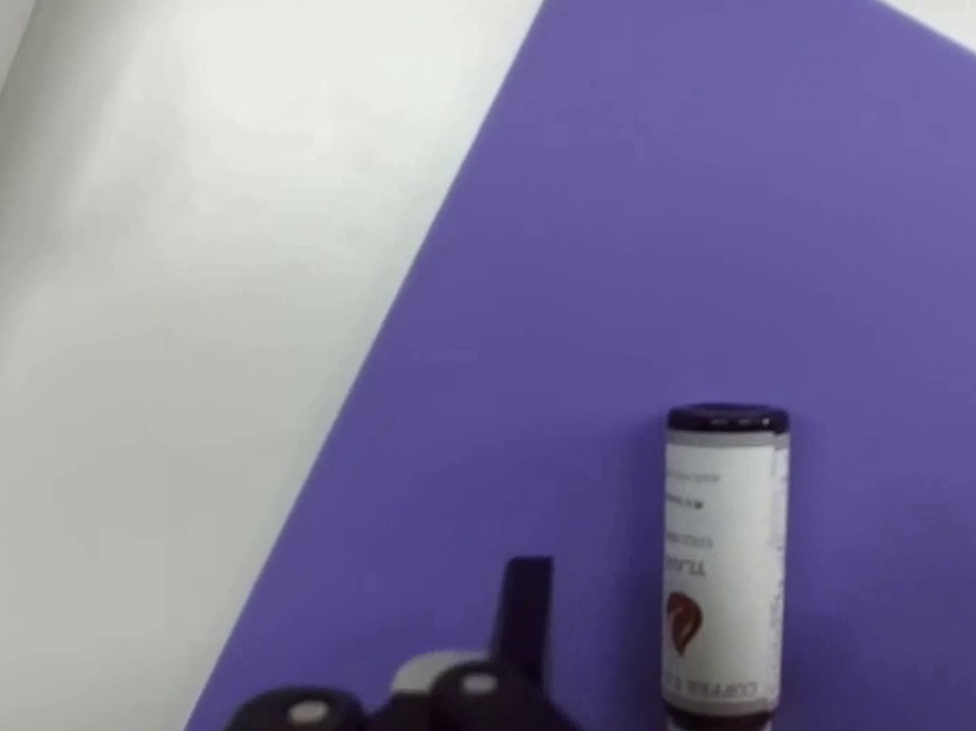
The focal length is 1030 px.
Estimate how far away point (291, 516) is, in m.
0.225
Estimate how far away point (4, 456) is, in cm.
22.8
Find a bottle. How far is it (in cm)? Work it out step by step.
Position in the image: (723, 569)
Edges: (663, 603), (783, 606)
Apparent span = sqrt((783 - 663)**2 + (606 - 603)**2) = 120 px
Physical span ~ 2.4 cm
Distance = focal length * physical span / apparent span = 1030 * 2.4 / 120 = 20.6 cm
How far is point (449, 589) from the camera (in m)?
0.225
